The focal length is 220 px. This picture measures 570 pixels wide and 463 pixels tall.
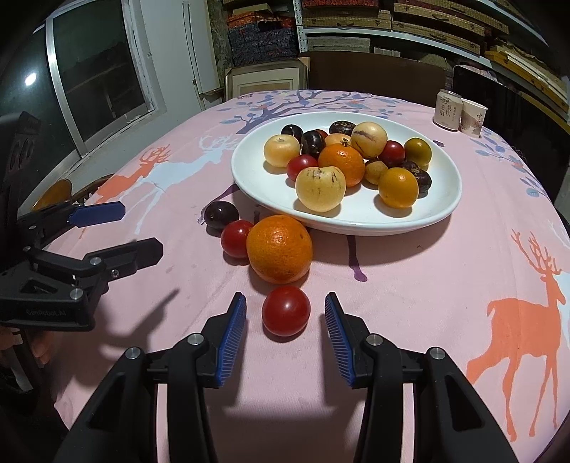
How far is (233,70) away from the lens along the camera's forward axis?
1212 mm

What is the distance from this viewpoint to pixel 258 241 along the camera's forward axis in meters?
0.14

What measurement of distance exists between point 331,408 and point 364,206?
165 millimetres

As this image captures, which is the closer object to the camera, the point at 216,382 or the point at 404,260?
the point at 216,382

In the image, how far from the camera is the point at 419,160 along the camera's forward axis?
21.1 cm

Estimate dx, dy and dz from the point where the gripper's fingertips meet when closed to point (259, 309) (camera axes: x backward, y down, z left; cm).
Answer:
(-1.7, 0.9, 2.0)

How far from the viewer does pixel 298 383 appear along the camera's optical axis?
110 mm

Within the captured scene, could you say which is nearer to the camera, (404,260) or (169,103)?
(404,260)

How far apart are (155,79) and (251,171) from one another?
139.8 centimetres

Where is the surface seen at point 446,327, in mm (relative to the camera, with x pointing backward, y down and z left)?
(-116, 59, -112)

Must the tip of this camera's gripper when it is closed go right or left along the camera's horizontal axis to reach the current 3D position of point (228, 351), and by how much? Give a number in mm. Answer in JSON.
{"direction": "left", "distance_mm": 25}

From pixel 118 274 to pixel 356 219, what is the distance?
180 mm

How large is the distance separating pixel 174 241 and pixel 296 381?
0.553 feet

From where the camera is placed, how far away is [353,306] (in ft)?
0.46

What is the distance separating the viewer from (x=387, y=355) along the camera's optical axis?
0.07 m

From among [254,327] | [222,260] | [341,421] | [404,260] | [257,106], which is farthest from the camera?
[257,106]

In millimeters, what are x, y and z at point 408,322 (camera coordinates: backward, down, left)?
(-125, 53, -82)

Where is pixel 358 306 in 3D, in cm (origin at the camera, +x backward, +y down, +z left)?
(-13.9, 4.3, -4.9)

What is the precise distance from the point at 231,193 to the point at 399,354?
0.22m

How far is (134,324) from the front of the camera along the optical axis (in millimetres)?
141

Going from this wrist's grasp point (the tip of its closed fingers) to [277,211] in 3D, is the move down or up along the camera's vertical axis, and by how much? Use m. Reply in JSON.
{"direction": "up", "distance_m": 0.059}

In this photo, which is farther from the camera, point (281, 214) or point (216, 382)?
point (281, 214)

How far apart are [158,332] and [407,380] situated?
0.16 m

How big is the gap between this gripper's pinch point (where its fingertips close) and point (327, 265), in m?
0.05

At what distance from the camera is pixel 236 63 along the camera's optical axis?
1.26 meters

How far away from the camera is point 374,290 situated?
145 mm

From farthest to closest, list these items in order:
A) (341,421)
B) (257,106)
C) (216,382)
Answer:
(257,106)
(341,421)
(216,382)
